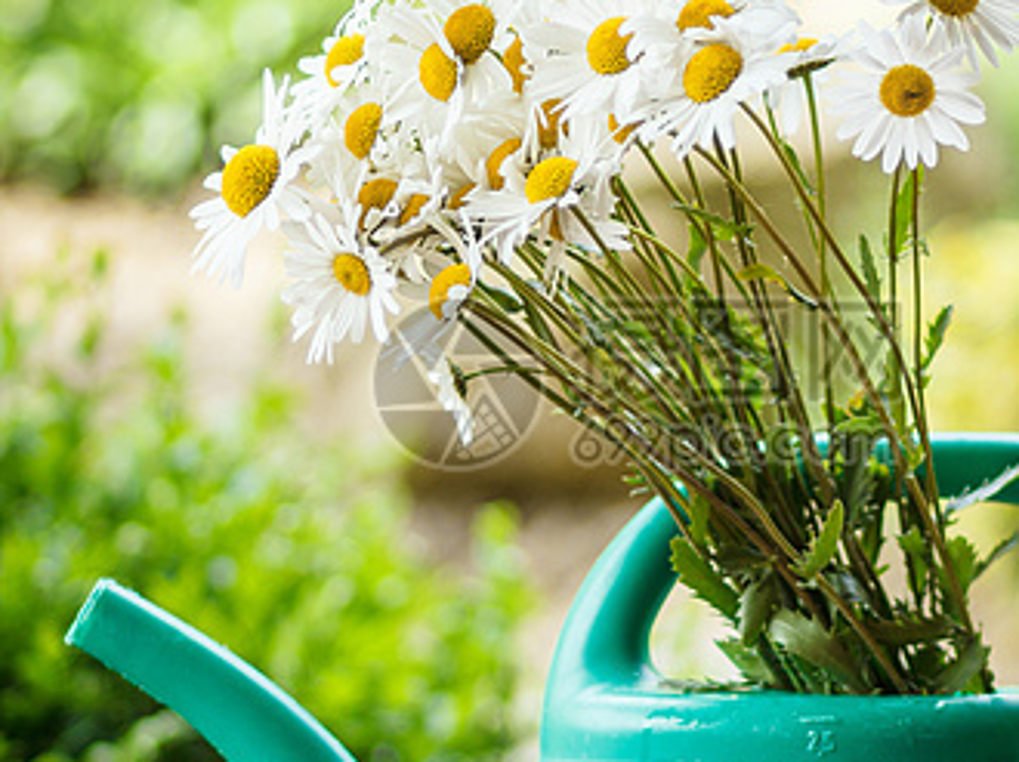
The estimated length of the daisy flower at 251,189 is 5.9 centimeters.
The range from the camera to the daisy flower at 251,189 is 94.2 centimeters.
